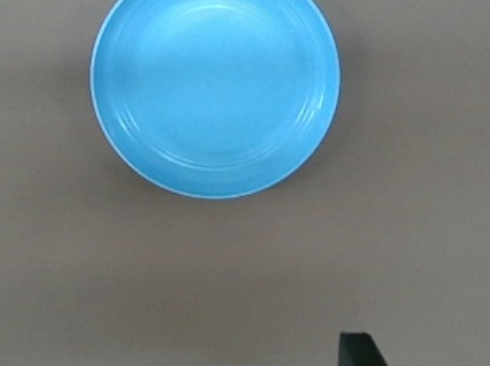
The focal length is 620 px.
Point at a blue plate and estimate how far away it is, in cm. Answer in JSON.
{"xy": [217, 76], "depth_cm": 51.0}
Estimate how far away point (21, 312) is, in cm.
57.4
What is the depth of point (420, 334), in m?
0.579
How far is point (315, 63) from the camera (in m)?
0.498
